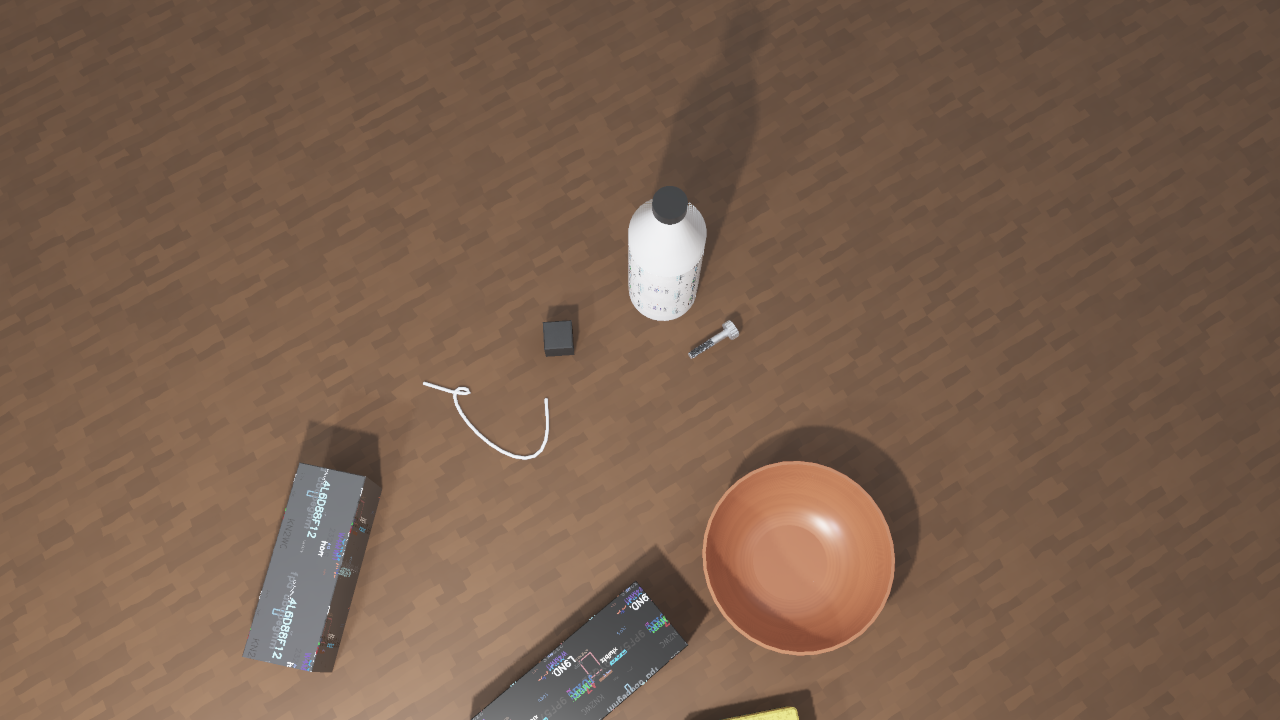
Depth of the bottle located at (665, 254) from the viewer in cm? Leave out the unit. 98.8
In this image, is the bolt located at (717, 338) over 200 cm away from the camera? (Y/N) N.
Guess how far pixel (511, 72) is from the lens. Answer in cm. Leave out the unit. 122.1
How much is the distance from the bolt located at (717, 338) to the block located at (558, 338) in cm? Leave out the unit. 15.9
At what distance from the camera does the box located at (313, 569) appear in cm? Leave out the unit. 100.5
